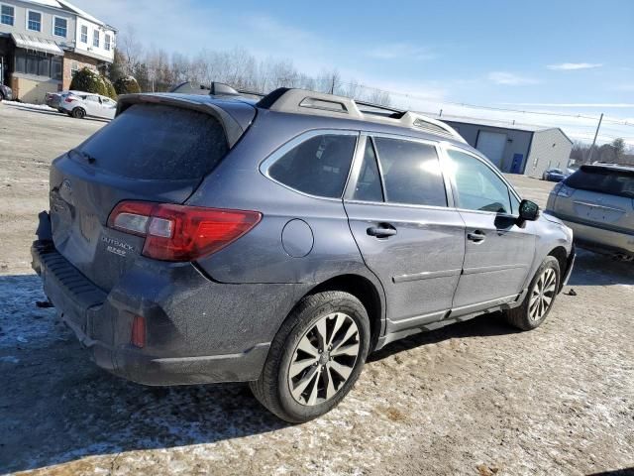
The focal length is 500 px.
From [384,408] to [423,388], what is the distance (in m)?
0.47

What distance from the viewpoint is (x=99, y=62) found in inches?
1918

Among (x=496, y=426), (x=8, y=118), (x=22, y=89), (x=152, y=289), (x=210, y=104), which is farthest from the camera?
(x=22, y=89)

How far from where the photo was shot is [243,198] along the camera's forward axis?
2545 mm

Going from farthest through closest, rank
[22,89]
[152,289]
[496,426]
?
[22,89] > [496,426] > [152,289]

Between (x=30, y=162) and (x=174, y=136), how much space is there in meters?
9.20

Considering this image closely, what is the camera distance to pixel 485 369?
13.6 ft

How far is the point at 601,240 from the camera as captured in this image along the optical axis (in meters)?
7.75

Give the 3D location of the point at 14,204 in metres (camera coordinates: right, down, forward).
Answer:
(-4.23, -0.46, 7.05)

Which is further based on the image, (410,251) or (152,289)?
(410,251)

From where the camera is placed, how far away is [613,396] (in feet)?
13.1

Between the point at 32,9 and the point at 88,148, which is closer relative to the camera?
the point at 88,148

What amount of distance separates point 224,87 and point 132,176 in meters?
1.12

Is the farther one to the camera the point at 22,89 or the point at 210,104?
the point at 22,89

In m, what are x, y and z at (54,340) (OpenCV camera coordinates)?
(-1.85, 0.73, 3.57)

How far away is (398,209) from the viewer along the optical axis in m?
3.32

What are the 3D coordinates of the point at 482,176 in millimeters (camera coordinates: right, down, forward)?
(1427, -533, 4340)

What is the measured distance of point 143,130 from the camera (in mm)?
3027

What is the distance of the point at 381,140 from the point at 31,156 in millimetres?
10370

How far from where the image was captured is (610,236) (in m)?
7.64

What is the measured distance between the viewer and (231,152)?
2.63 meters

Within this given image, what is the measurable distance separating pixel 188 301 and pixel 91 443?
38.1 inches

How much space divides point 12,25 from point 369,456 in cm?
4899
